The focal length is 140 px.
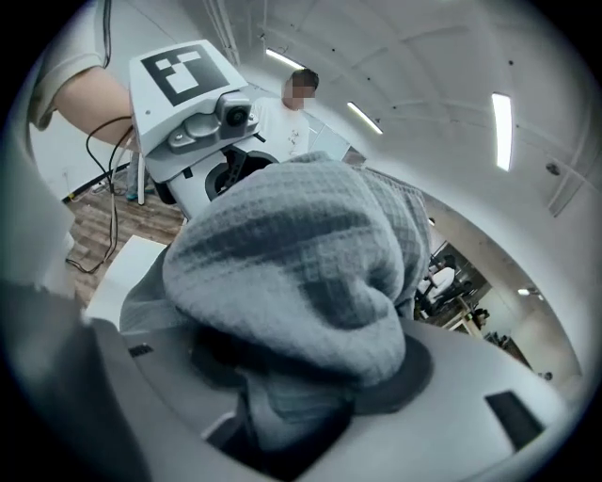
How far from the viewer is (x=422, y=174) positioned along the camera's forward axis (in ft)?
9.812

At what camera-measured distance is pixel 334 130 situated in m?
3.931

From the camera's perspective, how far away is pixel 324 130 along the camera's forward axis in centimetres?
389.0

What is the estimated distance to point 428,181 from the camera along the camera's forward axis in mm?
2848
